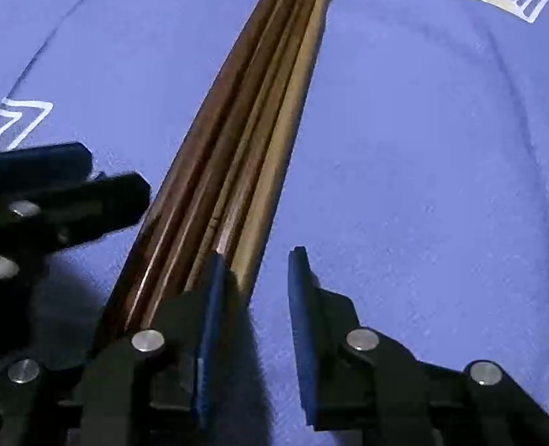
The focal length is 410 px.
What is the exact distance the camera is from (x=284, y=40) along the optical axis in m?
0.184

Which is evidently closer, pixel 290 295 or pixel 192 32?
pixel 290 295

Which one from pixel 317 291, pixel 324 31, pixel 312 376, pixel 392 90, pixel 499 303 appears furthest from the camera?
pixel 324 31

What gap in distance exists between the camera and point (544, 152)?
5.76 inches

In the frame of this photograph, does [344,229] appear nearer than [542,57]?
Yes

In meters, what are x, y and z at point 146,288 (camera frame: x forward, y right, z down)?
(0.131, -0.042, 0.023)

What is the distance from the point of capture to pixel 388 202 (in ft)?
0.474

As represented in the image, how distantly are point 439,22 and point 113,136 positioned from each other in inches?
7.11

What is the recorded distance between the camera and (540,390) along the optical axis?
0.106 m

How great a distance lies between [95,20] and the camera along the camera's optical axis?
221 millimetres

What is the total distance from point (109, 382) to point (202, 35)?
185 mm

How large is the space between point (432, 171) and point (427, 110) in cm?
3.2

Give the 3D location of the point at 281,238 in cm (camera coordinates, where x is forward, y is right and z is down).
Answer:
(14.2, 0.2, 0.5)

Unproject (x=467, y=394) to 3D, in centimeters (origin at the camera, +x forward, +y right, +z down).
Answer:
(6.7, 3.7, 3.4)

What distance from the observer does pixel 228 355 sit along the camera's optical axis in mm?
125

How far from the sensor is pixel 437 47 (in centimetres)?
18.1

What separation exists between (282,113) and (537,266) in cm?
11.8

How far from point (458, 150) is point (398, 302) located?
0.224 feet

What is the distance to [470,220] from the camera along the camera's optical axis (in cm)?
13.7

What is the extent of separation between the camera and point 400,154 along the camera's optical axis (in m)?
0.153

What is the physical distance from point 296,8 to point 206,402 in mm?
194

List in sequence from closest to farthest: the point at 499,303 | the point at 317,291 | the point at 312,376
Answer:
the point at 312,376 < the point at 317,291 < the point at 499,303
